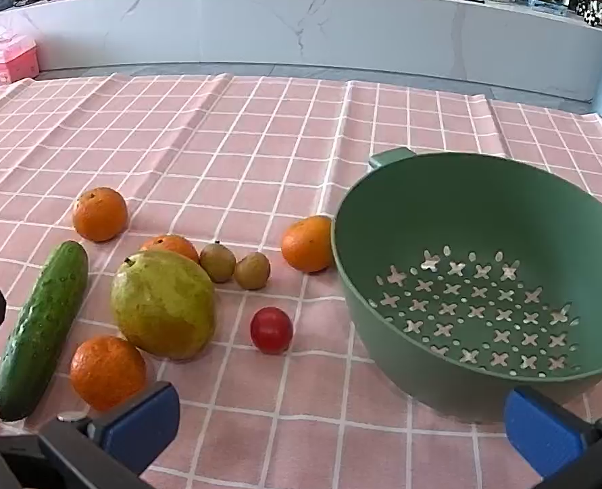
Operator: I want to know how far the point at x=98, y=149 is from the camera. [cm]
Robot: Roughly 51.0 cm from the viewpoint.
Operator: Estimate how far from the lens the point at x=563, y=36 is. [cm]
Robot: Depth: 148.7 cm.
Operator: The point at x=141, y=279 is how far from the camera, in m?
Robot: It's 0.270 m away.
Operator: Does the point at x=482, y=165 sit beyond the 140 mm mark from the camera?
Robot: yes
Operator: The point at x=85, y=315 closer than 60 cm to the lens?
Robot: yes
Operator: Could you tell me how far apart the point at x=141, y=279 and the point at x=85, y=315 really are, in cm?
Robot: ~9.3 cm
